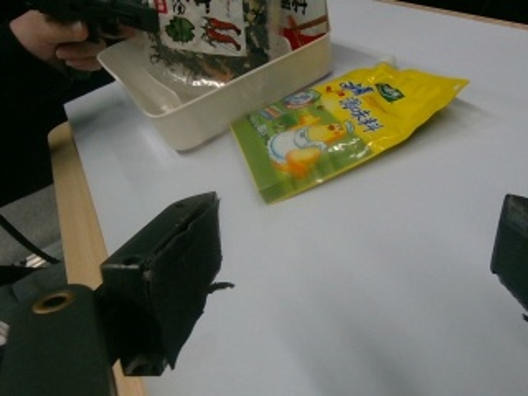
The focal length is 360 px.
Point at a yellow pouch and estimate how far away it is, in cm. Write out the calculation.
Pixel: (342, 124)
Opposite edges: (248, 166), (446, 76)
Span in pixels = sqrt((446 - 248)**2 + (166 - 76)**2) = 217 px
Actual span ~ 19.8 cm
Depth = focal length * actual span / span in pixels = 360 * 19.8 / 217 = 32.8 cm
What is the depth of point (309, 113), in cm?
34.1
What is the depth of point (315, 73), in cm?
41.4
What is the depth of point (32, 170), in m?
1.23
